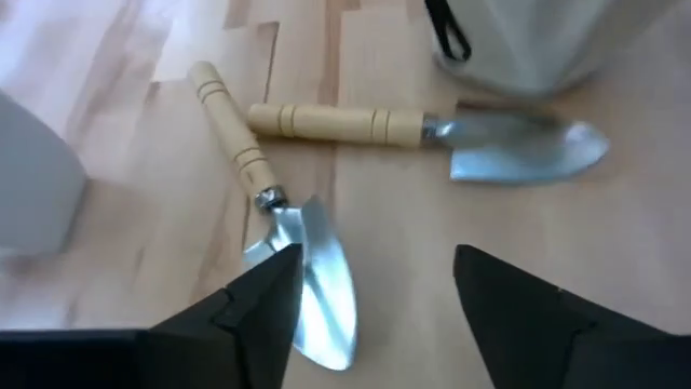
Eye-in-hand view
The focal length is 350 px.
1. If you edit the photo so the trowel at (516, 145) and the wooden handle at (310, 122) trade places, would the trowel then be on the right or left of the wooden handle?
left
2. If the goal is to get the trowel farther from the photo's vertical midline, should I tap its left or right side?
left
